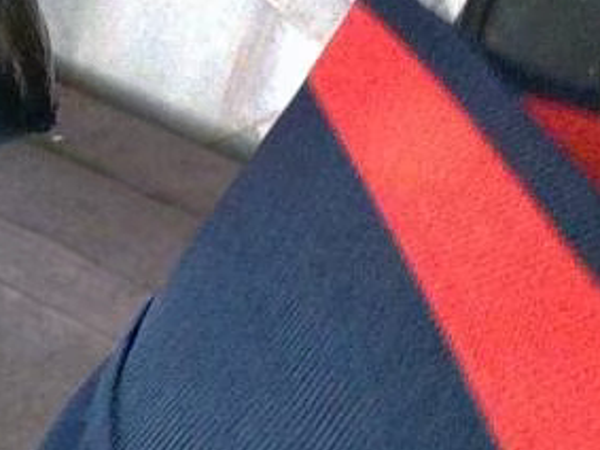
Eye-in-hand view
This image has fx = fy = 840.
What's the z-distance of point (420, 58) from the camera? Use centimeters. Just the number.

10.4

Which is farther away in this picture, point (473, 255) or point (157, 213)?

point (157, 213)

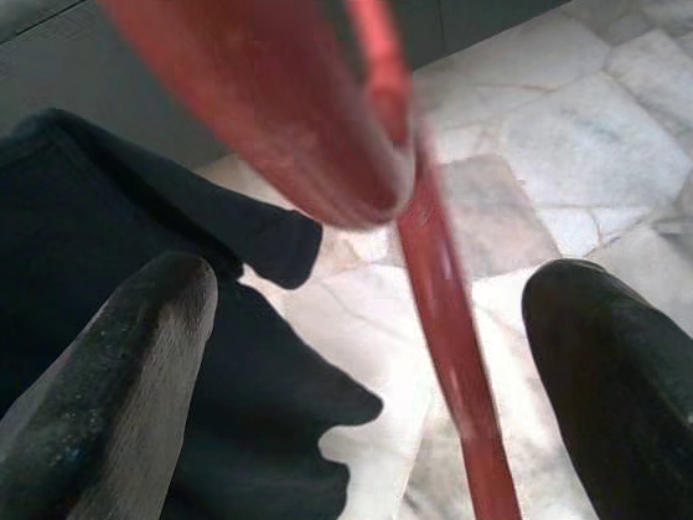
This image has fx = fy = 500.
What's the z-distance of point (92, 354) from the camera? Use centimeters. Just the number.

6.2

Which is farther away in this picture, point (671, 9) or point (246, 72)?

point (671, 9)

